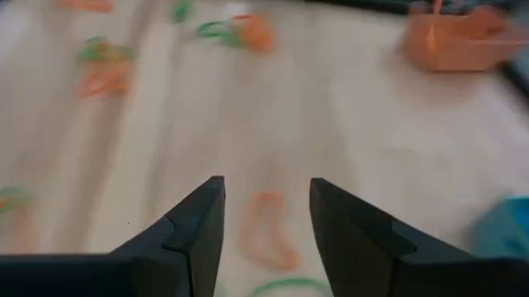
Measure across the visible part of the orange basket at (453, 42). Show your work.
Actual size ≈ 14.9 cm
Edge pixels: (409, 20), (510, 55)
Apparent size = √((510 - 409)² + (55 - 20)²) = 107 px
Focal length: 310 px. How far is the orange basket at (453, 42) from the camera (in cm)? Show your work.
Distance = focal length · actual size / apparent size = 310 · 14.9 / 107 = 43.2 cm
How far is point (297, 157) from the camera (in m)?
0.32
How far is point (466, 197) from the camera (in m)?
0.32
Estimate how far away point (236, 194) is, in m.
0.28
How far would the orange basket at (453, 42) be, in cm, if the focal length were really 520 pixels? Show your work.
Distance = focal length · actual size / apparent size = 520 · 14.9 / 107 = 72.4 cm
